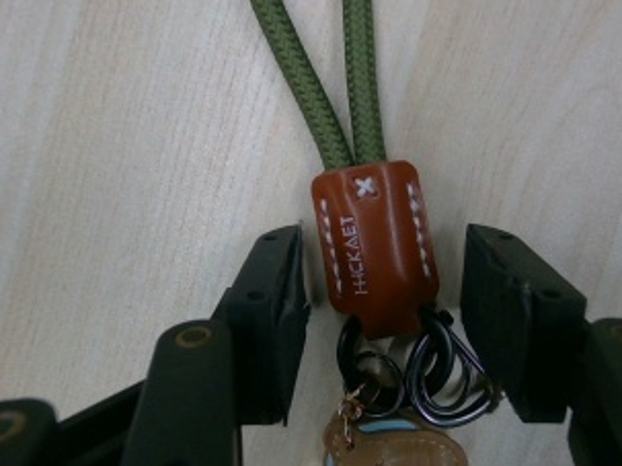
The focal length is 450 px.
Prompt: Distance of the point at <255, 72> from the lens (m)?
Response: 0.107

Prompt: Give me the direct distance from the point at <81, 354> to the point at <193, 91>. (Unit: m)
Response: 0.070

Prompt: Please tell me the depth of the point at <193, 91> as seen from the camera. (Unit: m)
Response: 0.108

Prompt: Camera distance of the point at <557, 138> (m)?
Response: 0.103

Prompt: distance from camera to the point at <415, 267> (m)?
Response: 0.098

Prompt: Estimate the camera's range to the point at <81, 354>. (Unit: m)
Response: 0.115

